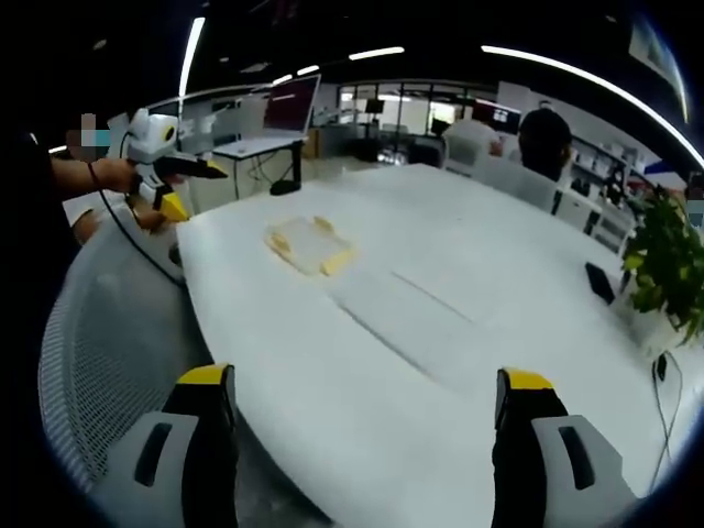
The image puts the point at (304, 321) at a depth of 278 millimetres.
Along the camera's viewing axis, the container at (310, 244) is 415 millimetres out.
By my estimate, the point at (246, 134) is 4556 millimetres from the camera.
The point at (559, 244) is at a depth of 524 millimetres.
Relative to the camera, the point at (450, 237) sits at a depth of 478 millimetres.
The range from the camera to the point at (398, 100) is 4638 millimetres.
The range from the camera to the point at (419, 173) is 986 millimetres.
